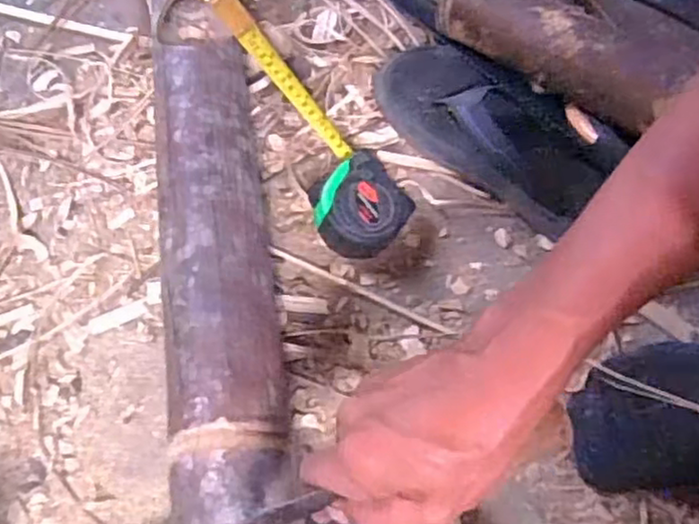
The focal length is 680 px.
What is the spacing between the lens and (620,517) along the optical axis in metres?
0.529

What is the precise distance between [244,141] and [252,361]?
0.183 m

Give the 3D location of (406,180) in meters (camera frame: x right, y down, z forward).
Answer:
(0.053, -0.079, 0.638)

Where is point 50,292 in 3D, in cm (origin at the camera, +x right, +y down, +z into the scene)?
(-25.6, 2.4, 58.5)

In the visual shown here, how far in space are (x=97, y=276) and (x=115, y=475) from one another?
6.41 inches

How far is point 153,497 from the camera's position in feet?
1.742

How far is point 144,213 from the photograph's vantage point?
2.040 feet

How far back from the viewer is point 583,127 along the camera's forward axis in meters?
0.583

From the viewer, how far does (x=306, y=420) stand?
1.818 feet

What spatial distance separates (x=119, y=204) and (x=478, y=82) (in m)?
0.356

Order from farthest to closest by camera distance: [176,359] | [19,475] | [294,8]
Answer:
[294,8] > [19,475] > [176,359]

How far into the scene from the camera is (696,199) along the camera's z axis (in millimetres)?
315

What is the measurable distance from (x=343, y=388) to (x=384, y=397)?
206 millimetres

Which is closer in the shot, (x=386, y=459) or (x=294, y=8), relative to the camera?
(x=386, y=459)

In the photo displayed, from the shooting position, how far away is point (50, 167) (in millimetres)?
637

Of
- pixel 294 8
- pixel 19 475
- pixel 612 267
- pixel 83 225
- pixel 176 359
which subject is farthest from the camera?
pixel 294 8

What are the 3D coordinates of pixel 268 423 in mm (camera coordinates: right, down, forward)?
(-52, 100, 453)

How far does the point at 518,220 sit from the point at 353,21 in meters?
0.275

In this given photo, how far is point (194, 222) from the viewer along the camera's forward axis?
0.500 meters

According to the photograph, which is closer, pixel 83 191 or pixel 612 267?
pixel 612 267

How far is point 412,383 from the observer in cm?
36.0

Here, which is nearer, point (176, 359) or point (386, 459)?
point (386, 459)

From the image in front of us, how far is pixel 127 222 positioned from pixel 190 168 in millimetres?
134
